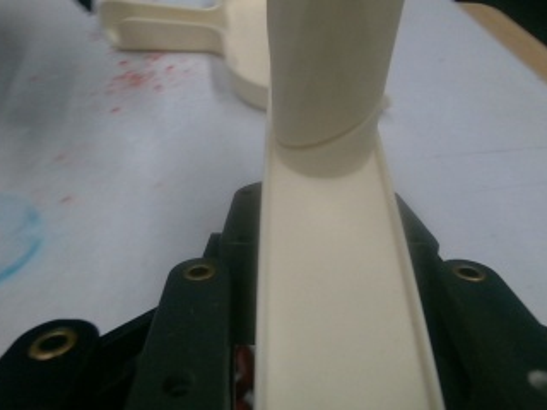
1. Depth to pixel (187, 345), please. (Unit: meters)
roughly 0.056 meters
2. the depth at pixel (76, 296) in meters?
roughly 0.147 meters
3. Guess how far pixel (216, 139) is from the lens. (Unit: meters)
roughly 0.215 meters
